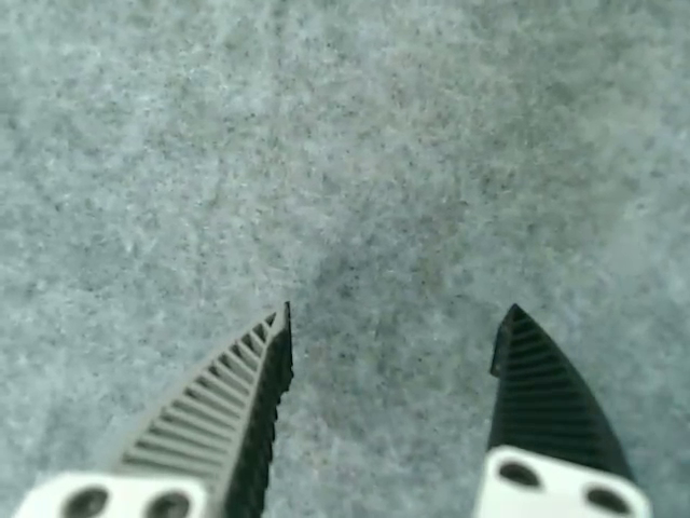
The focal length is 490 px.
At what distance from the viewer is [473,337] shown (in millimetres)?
128

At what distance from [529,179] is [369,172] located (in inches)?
1.60

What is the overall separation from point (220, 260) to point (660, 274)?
0.113m

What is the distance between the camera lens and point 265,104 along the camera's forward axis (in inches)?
4.85

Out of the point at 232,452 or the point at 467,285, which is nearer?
the point at 232,452

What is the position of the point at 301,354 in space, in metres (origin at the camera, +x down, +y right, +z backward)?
(0.025, -0.012, -0.130)

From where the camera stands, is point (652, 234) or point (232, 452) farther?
point (652, 234)

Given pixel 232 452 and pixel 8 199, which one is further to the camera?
pixel 8 199

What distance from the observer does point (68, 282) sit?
0.424 feet

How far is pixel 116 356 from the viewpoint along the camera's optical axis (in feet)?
0.430

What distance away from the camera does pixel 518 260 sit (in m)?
0.125

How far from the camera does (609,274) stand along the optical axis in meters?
0.125

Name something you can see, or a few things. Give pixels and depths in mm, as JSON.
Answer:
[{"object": "grey mat", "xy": [322, 128], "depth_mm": 123}]

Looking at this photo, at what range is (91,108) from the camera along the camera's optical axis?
0.124 m

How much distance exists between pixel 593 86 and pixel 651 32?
0.061 ft

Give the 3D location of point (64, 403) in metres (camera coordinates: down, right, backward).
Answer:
(0.038, -0.076, -0.133)

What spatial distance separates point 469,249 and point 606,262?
35mm

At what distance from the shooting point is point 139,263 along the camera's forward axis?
0.421 feet
